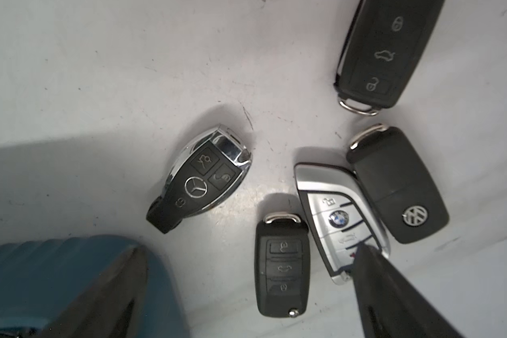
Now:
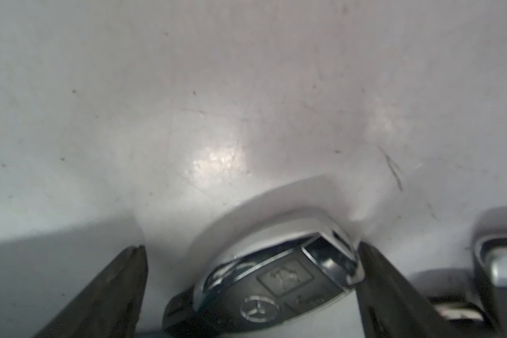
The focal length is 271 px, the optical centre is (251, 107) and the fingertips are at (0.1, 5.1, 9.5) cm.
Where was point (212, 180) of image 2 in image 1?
[156, 111]
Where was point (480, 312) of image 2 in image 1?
[299, 217]
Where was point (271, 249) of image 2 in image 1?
[196, 143]
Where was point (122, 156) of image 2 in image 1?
[111, 90]
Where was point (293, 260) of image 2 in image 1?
[208, 149]
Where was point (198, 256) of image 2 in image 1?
[154, 173]
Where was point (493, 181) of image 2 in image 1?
[297, 129]
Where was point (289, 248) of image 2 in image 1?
[206, 141]
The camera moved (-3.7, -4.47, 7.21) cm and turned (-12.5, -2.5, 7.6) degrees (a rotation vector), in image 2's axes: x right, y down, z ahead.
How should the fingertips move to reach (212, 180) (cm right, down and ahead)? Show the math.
In image 1: (156, 111)
Lens distortion: small
With the camera's turn undone = (156, 111) rotated by (12.5, 2.5, -7.6) degrees = (165, 64)
Parallax in y = 64 - 180 = -116 px
Pixels from centre = 64 - 107 = -43 px
Depth = (focal length * move down - pixels from centre * move ahead) / parallax = (271 * (-4.47) - (-43) * 7.21) / (-116) = (-1211.37 - (-310.03)) / (-116) = -901.34 / (-116) = 7.8 cm
Right of the camera: about -1.1 cm
Down from the camera: about 1.9 cm
Offset = (right, down, depth) - fingertips = (-1.1, 1.9, 7.8) - (0.1, 5.1, 9.5) = (-1.2, -3.2, -1.7) cm
Is that point where the fingertips would close? no
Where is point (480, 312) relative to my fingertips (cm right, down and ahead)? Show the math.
In image 1: (299, 217)
Lens distortion: small
With the camera's turn undone = (299, 217) rotated by (12.5, 2.5, -7.6) degrees = (318, 146)
Parallax in y = 146 - 312 = -166 px
Pixels from centre = 146 - 107 = 39 px
Depth = (focal length * move down - pixels from centre * move ahead) / parallax = (271 * (-4.47) - 39 * 7.21) / (-166) = (-1211.37 - 281.19) / (-166) = -1492.56 / (-166) = 9.0 cm
Right of the camera: about 7.6 cm
Down from the camera: about 6.4 cm
Offset = (right, down, depth) - fingertips = (7.6, 6.4, 9.0) - (0.1, 5.1, 9.5) = (7.5, 1.3, -0.5) cm
Is that point where the fingertips would close? no
